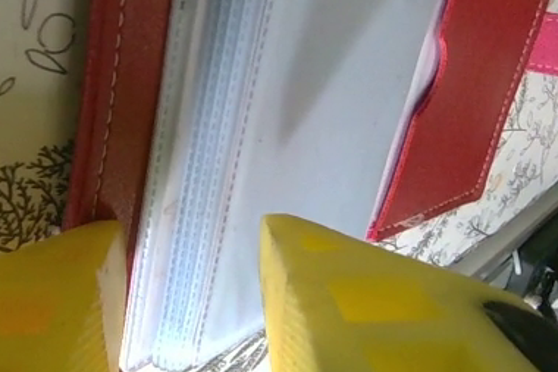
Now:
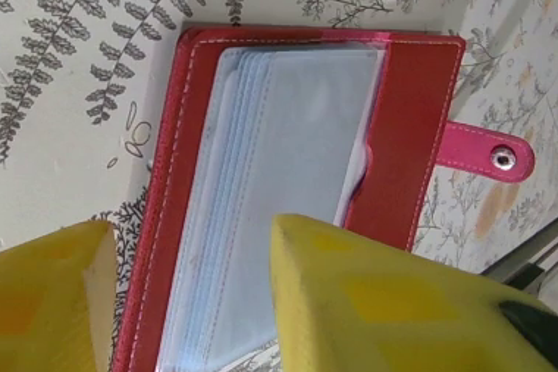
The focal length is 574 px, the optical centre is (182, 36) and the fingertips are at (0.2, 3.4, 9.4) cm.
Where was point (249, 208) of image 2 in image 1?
[259, 124]
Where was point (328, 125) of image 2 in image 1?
out of view
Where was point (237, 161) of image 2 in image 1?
[237, 47]
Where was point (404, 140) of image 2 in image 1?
[490, 32]
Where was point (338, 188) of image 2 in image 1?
[401, 96]
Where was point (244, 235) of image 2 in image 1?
[252, 168]
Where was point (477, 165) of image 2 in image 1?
out of view
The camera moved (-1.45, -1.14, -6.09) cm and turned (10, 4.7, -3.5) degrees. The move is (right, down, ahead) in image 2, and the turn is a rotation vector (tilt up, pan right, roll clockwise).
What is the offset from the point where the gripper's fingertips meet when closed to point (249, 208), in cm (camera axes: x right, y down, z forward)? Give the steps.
Match in image 1: (259, 124)
Lens distortion: small
Corrected for the turn = (259, 124) rotated by (-10, -4.7, 3.5) degrees = (205, 233)
Shift in x = 205 − 249 = -44 px
Pixels from centre = 205 − 182 = 23 px
Depth = (focal length × move right − pixels from centre × move ahead) ÷ shift = (574 × (-1.45) − 23 × (-6.09)) ÷ (-44) = (-832.3 − (-140.07)) ÷ (-44) = -692.23 ÷ (-44) = 15.7 cm
Right of the camera = (x − centre x) × depth ÷ focal length = (249 − 182) × 15.7 ÷ 574 = 1.8 cm
Down from the camera = (y − centre y) × depth ÷ focal length = (208 − 36) × 15.7 ÷ 574 = 4.7 cm
Offset = (right, down, depth) − fingertips = (1.8, 4.7, 15.7) − (0.2, 3.4, 9.4) = (1.6, 1.3, 6.3) cm
Between the fingers? no
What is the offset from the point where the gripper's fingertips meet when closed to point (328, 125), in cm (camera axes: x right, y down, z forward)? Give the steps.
Match in image 1: out of view, so can't triangulate
Depth by eye ≈ 17.0 cm
Right of the camera = (x − centre x) × depth ÷ focal length = (328 − 182) × 17.0 ÷ 574 = 4.3 cm
Down from the camera = (y − centre y) × depth ÷ focal length = (125 − 36) × 17.0 ÷ 574 = 2.6 cm
Offset = (right, down, depth) − fingertips = (4.3, 2.6, 17.0) − (0.2, 3.4, 9.4) = (4.1, -0.8, 7.6) cm
Between the fingers? no
